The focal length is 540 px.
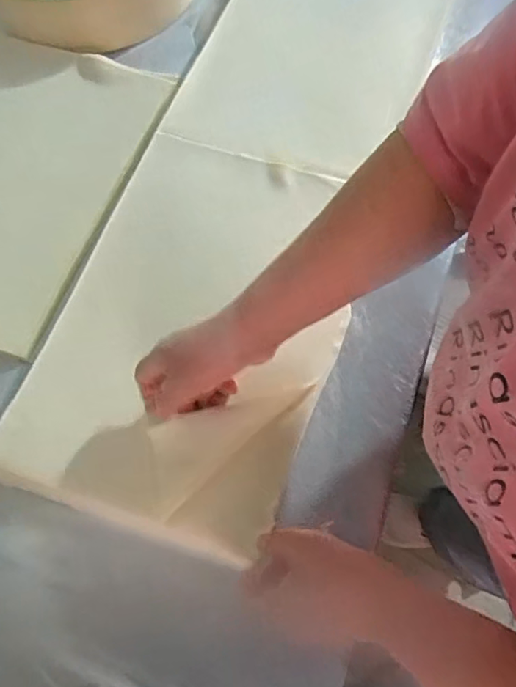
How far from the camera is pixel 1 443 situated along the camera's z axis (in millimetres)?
488

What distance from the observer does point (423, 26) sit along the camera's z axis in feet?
2.14

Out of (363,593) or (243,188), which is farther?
(243,188)

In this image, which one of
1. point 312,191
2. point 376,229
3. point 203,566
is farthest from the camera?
point 312,191

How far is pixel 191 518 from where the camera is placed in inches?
18.12

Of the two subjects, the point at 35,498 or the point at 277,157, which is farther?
the point at 277,157

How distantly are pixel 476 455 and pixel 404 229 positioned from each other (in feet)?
0.50

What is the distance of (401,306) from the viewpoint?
0.52 m

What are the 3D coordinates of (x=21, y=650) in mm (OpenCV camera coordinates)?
(-187, 246, 466)

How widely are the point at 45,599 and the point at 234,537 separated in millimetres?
163

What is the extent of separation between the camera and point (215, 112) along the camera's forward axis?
1.930 feet

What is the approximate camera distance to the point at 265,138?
1.900 feet

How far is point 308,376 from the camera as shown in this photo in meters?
0.52

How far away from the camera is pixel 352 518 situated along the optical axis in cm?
48.3

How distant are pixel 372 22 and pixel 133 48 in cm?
31.2

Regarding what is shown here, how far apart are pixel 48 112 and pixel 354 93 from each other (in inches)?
14.37

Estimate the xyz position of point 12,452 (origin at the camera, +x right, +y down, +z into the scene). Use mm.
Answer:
(-207, 91, 491)

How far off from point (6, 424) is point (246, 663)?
0.28 m

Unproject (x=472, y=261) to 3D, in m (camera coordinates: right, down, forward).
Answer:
(0.141, -0.055, 0.342)

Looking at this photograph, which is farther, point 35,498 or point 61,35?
point 61,35

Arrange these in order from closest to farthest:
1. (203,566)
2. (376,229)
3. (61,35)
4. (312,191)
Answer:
(376,229) < (203,566) < (312,191) < (61,35)

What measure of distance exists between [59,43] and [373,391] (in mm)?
601

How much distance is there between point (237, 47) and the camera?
2.003 feet
